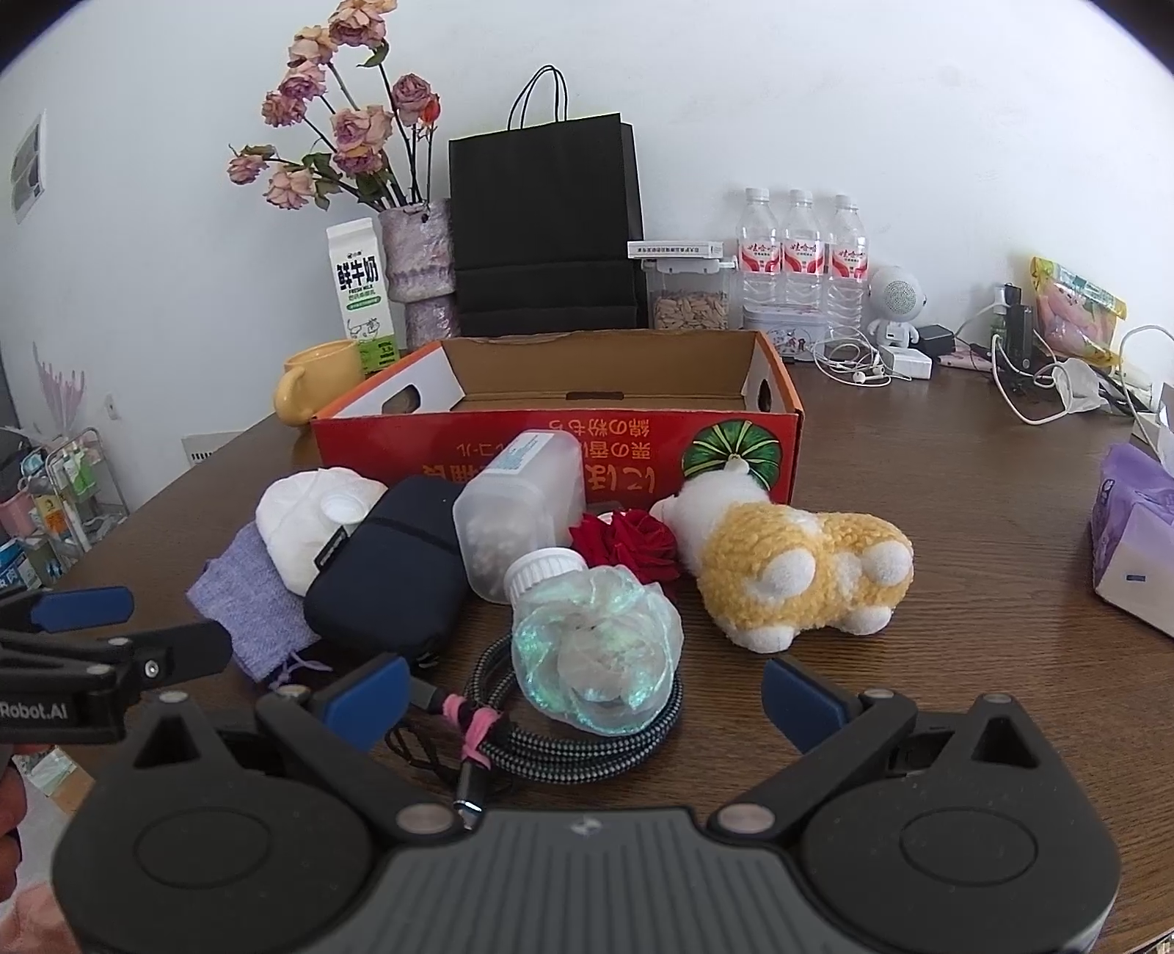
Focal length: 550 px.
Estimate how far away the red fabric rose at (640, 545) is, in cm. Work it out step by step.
Physical span: about 4.7 cm
Opposite edges: (578, 552), (675, 542)
Span in the image = sqrt((675 - 578)^2 + (552 - 542)^2) = 98 px
Depth = focal length * physical span / span in the image = 550 * 4.7 / 98 = 26.4 cm
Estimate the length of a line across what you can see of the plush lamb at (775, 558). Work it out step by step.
Physical span: about 6.3 cm
Opposite edges: (739, 644), (797, 508)
Span in the image = sqrt((797 - 739)^2 + (644 - 508)^2) = 148 px
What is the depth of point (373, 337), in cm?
72.1
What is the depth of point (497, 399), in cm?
55.6
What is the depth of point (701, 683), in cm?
22.6
